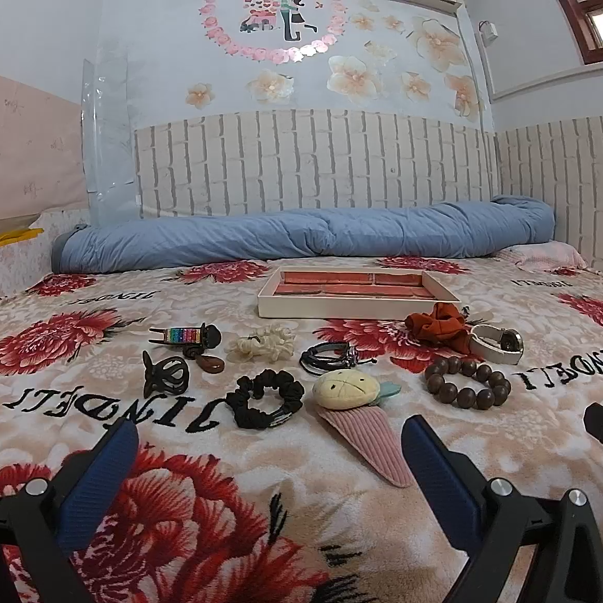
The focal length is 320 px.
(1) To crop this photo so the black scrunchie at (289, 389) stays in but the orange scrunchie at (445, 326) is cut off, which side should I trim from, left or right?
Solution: right
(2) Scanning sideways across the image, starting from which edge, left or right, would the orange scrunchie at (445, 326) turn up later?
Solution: left
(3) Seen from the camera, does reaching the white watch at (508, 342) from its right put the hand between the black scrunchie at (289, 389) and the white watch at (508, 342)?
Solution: no
